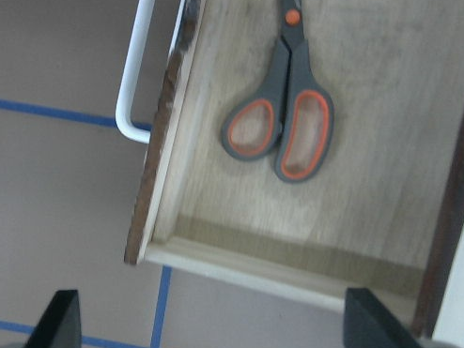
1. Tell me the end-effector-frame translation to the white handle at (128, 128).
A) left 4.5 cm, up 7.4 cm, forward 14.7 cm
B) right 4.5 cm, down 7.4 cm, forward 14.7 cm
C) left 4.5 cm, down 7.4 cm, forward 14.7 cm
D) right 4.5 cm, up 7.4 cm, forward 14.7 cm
A)
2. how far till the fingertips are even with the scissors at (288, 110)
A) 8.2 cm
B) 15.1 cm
B)
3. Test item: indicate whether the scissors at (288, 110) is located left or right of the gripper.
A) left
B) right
B)
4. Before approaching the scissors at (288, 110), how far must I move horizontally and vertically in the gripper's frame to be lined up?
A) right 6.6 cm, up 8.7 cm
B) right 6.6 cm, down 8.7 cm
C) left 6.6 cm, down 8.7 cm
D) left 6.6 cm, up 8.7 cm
A)
